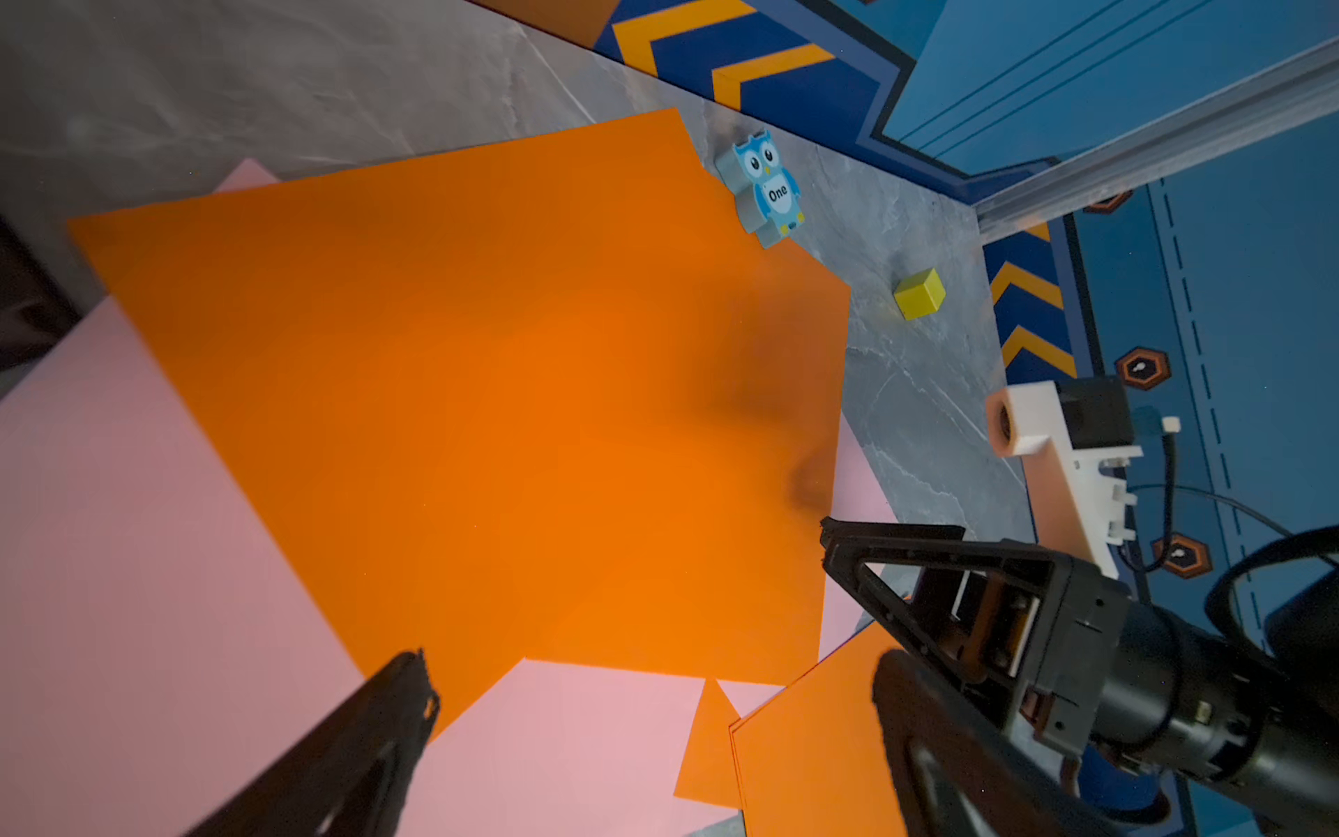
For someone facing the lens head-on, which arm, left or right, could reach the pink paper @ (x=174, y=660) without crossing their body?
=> right
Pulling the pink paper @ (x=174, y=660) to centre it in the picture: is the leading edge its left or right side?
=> right
